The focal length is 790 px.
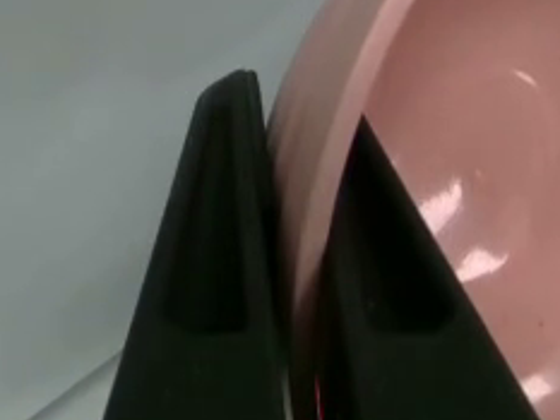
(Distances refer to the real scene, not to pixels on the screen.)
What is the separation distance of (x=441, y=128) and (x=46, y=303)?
0.280m

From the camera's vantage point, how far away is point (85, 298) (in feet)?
1.359

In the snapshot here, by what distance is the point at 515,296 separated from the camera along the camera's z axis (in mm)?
171

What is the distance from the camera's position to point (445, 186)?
6.36 inches

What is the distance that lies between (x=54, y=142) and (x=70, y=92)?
0.026m

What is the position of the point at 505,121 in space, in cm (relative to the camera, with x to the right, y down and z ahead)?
(4.5, -1.8, 16.2)

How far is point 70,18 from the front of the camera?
0.227m

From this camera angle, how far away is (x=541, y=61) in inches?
6.26

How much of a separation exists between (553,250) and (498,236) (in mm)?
14

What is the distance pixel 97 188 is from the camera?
1.074 feet

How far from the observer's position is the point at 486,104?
0.521 feet

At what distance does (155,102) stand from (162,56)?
2.6 centimetres

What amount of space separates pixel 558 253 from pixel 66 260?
0.247 m

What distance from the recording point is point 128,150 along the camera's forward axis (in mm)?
318

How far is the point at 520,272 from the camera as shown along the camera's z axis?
0.171 metres

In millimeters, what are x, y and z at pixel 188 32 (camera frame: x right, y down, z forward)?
(-33, -63, 277)

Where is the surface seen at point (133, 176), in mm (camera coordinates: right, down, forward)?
(-64, -15, 340)
